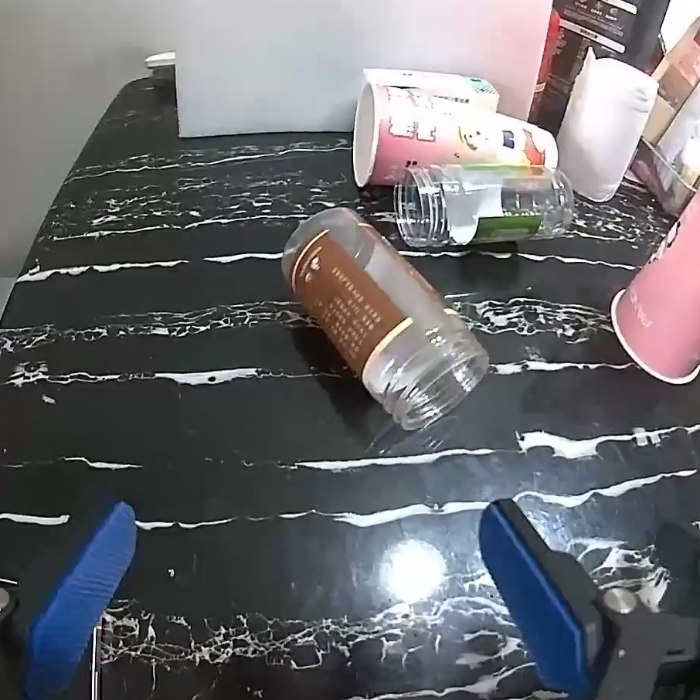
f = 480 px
Against the brown label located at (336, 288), is the pink cup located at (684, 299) positioned right or left in this shot? Answer: right
For grasp planning: is the width of the brown label more than 0.6 inches? (Y/N) Answer: Y
